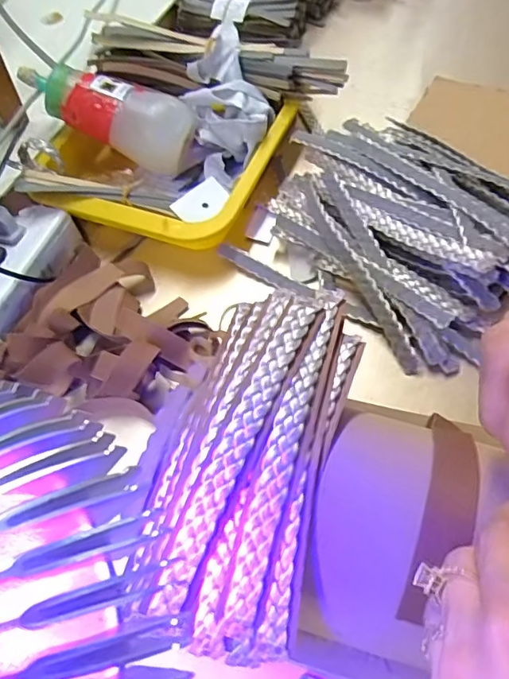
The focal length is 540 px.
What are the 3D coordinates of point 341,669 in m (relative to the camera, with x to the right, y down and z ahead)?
(0.046, 0.173, 0.284)

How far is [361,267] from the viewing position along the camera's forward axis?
40.1cm

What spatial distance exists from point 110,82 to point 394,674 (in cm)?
48.4

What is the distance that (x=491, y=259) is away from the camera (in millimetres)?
348

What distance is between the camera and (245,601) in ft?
0.710

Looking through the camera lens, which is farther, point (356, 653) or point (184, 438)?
point (356, 653)

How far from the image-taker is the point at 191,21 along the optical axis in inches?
24.24

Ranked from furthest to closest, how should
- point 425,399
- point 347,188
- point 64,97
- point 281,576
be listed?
point 64,97, point 347,188, point 425,399, point 281,576

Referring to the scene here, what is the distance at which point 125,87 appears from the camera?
0.471 m

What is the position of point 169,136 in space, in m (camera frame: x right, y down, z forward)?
(-0.076, -0.181, 0.481)

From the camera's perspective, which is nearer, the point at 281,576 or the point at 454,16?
the point at 281,576

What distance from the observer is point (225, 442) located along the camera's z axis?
0.742 feet

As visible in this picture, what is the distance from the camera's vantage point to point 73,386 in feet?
1.292

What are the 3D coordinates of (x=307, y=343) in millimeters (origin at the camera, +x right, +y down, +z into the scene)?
(25, 2, 260)

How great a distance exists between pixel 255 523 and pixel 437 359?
8.32 inches

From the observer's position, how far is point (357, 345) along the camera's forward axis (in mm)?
276

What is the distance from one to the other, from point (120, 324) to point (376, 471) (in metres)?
0.230

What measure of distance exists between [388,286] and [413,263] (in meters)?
0.033

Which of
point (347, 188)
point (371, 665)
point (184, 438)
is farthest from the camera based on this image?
point (347, 188)

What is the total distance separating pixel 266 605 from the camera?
221 mm

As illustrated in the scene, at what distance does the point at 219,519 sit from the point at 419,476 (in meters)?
0.090

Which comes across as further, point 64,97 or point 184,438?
point 64,97

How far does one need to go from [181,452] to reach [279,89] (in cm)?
36.9
